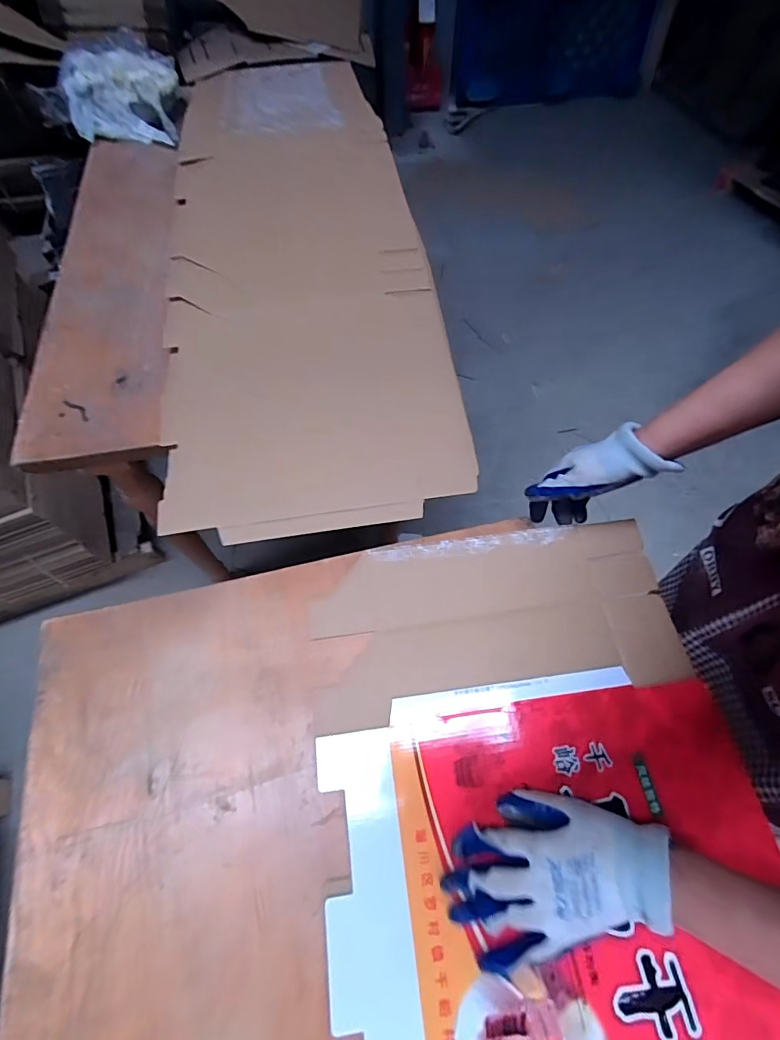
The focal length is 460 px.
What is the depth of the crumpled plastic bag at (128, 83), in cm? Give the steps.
Edges: (58, 89), (182, 89)
Physical span ≈ 27.1 cm
Span in pixels = 182 − 58 = 124 px
Depth = focal length × physical span / span in pixels = 460 × 27.1 / 124 = 100.5 cm
